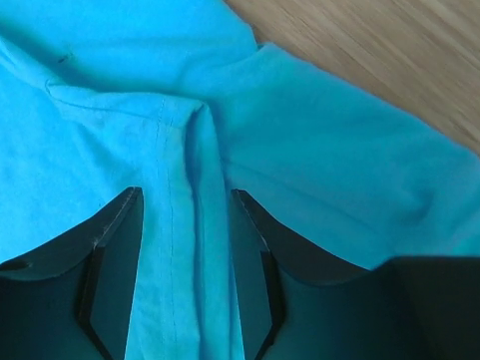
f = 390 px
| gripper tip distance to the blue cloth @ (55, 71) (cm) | 10.3 |
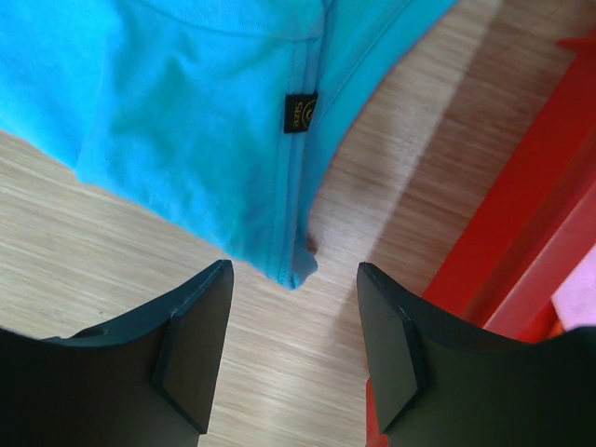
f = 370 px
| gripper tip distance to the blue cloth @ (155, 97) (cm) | 8.5 |
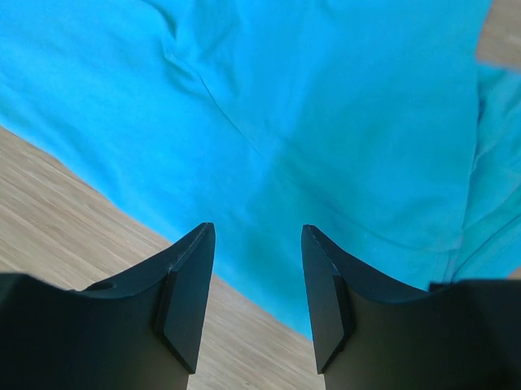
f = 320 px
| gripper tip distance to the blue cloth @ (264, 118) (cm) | 8.1 |
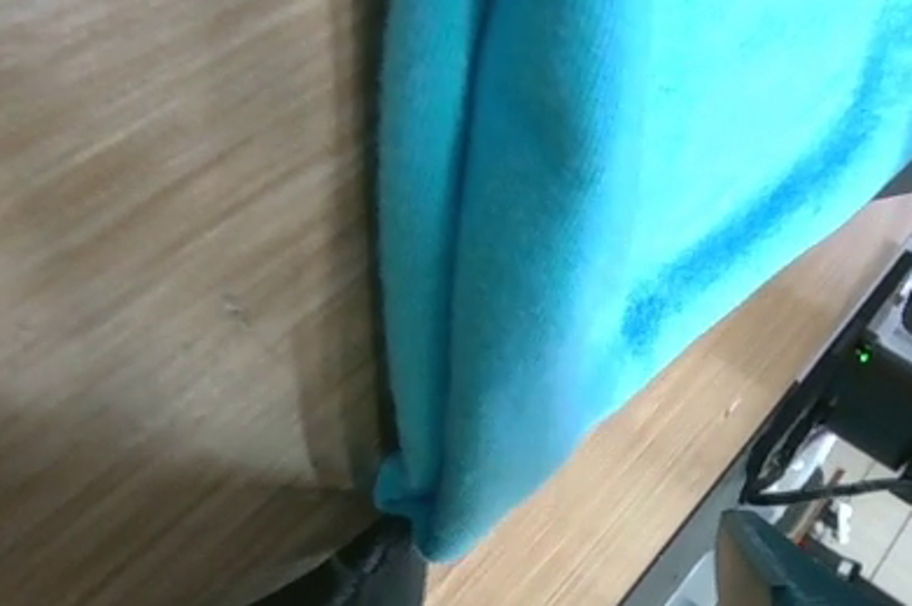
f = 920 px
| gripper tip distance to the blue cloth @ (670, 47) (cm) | 7.5 |
